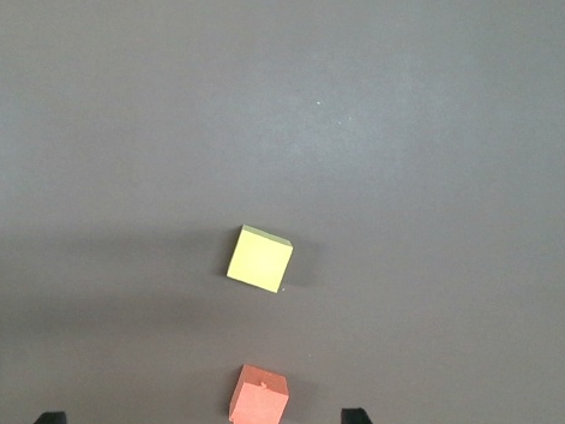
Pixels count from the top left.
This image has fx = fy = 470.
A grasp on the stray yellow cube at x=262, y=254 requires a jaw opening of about 6 centimetres.
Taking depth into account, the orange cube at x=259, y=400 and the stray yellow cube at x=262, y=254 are 18 centimetres apart.
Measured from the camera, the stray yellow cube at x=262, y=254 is 54 centimetres away.
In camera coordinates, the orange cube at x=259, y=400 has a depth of 57 centimetres.
